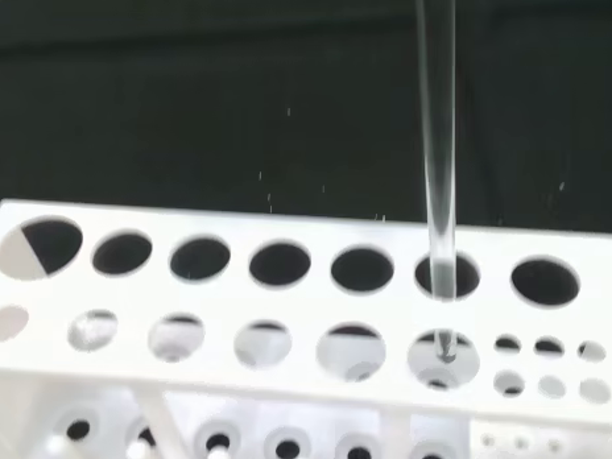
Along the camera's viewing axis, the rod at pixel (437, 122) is 0.445 m out.
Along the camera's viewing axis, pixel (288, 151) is 0.442 m out.
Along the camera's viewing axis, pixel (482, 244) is 0.278 m out.
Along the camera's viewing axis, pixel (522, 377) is 0.247 m out.
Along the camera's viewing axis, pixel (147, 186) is 0.433 m out.
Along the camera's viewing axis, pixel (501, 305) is 0.263 m out.
